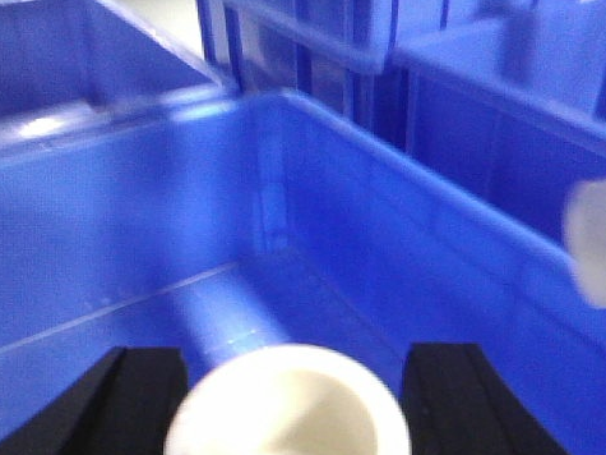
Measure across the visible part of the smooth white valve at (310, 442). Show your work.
Real size ≈ 3.6 cm
Edge pixels: (166, 442), (408, 442)
Apparent size = 408 - 166 = 242 px
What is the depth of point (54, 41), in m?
0.864
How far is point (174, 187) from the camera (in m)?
0.513
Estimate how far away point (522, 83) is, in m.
0.673
